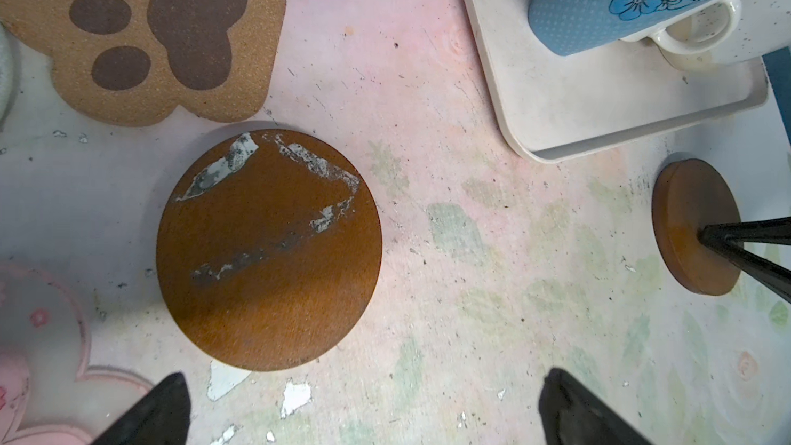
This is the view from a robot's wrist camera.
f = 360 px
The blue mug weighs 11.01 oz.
How far left or right of the fingertips is the scuffed disc @ (269, 250)? I need it in meters. A rough figure will do. Number only. Count right as positive.
-0.05

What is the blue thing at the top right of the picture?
It is a blue mug with a flower design and a white handle.

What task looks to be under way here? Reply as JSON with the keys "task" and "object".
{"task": "gripping or moving a disc on the table", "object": "small round brown disc"}

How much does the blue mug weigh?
11.01 oz

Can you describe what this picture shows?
A worn, pale tabletop with faded leaf patterns holds two round brown discs, a paw-patterned brown mat, a pink-edged item and a white tray with a blue mug, while black grippers reach in from the edges.

